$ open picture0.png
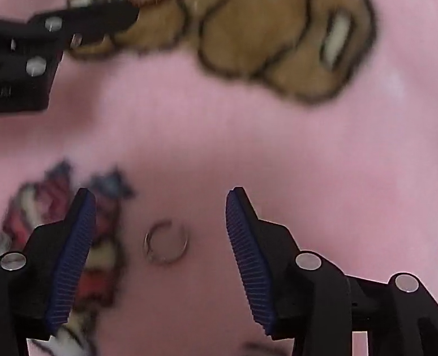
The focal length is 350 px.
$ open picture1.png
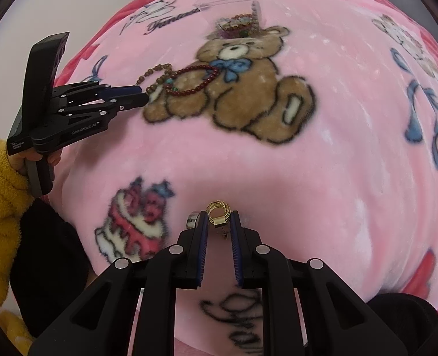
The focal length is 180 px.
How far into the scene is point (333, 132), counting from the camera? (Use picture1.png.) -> About 12.3 centimetres.
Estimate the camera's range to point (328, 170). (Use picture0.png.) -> About 15.2 centimetres.
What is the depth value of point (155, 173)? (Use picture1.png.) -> About 15.9 centimetres.
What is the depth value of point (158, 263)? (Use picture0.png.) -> About 15.5 centimetres.
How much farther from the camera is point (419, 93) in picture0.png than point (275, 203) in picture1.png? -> 2.6 centimetres.
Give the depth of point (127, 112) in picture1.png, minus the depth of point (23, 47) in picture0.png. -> 9.3 centimetres.
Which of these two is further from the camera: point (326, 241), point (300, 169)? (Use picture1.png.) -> Point (300, 169).
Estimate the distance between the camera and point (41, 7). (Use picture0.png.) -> About 19.9 centimetres.
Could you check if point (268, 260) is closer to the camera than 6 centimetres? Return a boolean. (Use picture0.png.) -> False
